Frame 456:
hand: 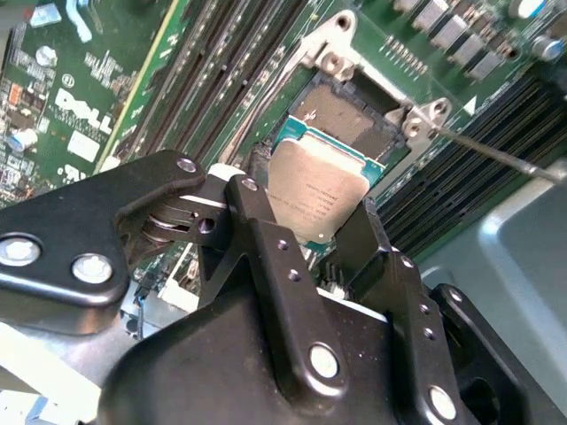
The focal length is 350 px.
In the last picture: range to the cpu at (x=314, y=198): 14.7 cm
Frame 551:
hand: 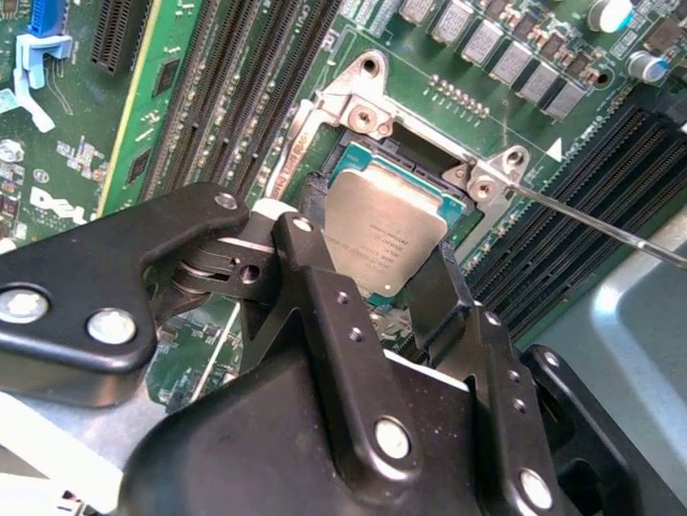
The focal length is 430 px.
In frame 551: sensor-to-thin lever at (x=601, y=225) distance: 10.7 cm
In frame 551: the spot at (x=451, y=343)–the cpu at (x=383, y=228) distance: 4.7 cm
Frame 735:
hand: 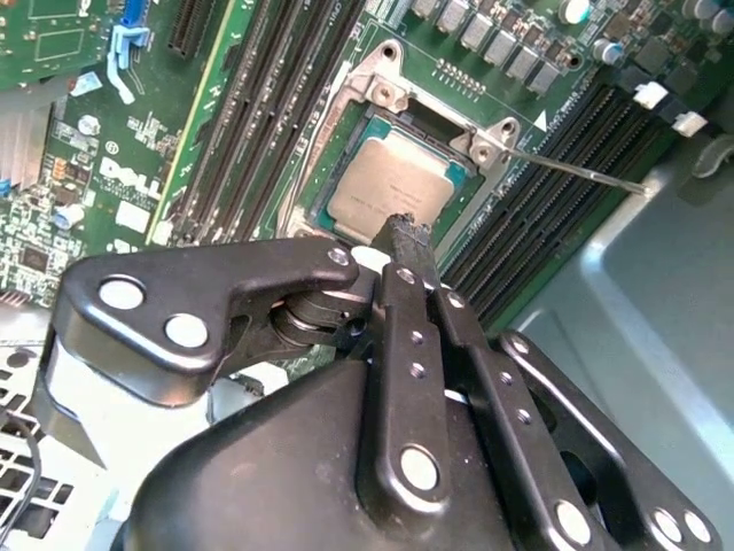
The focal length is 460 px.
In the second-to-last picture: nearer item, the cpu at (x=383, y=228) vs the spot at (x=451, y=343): the spot at (x=451, y=343)
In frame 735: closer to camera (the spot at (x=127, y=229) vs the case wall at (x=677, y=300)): the case wall at (x=677, y=300)
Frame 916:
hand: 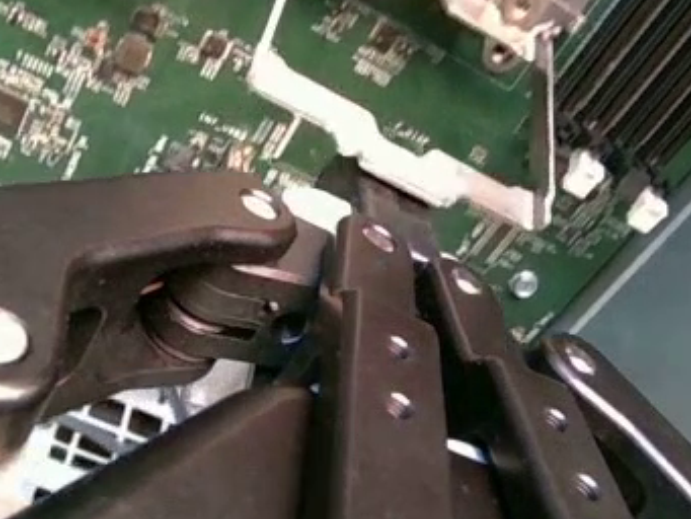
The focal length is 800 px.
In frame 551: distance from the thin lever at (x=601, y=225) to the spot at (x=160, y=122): 12.7 cm
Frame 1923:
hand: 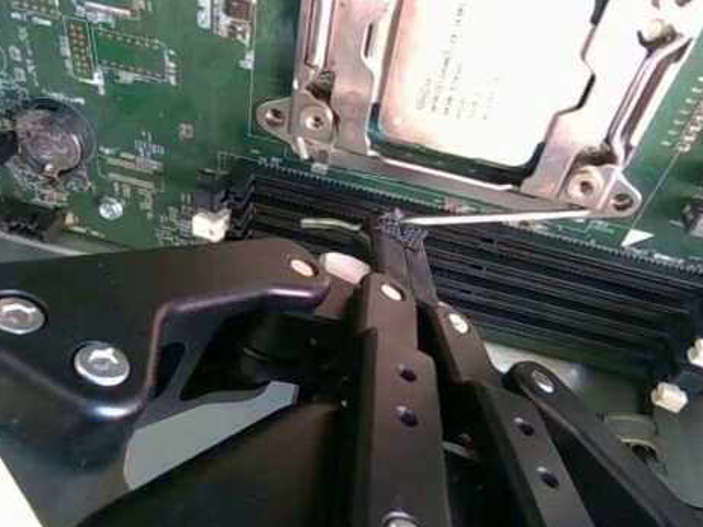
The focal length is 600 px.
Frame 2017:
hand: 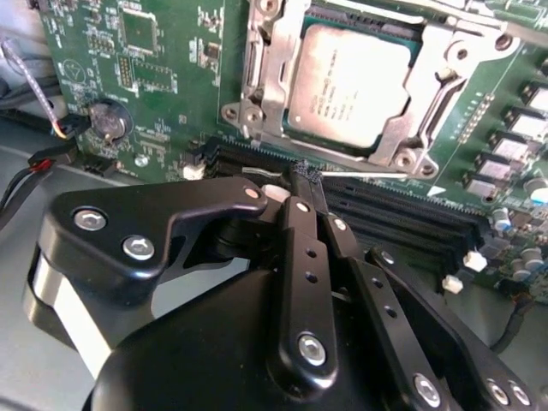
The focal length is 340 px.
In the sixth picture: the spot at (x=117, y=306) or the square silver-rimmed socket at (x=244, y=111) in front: the spot at (x=117, y=306)
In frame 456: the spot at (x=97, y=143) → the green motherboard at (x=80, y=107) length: 1.8 cm
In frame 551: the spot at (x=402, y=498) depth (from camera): 6.0 cm
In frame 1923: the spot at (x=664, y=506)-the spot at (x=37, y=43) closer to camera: the spot at (x=664, y=506)
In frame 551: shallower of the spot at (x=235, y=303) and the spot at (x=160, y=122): the spot at (x=160, y=122)
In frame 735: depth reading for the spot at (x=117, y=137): 18.5 cm
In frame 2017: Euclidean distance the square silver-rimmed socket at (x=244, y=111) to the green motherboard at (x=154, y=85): 4.8 cm
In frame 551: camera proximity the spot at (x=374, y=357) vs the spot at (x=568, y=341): the spot at (x=374, y=357)
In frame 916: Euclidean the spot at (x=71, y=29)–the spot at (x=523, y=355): 13.1 cm
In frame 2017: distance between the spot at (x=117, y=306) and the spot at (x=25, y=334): 10.3 cm
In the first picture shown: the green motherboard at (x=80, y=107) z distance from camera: 15.8 cm
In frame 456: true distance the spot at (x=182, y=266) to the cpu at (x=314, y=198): 10.5 cm
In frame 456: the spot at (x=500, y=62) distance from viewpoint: 14.0 cm
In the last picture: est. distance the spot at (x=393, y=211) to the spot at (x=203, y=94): 10.9 cm
